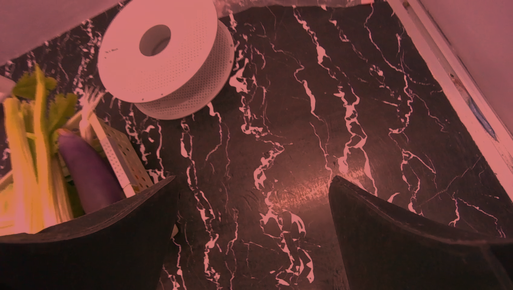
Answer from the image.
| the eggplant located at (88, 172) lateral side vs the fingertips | left |
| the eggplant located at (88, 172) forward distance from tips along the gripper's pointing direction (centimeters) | 9.3 |
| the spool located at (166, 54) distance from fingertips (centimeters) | 28.8 |
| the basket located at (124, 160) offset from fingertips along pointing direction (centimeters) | 12.7 |
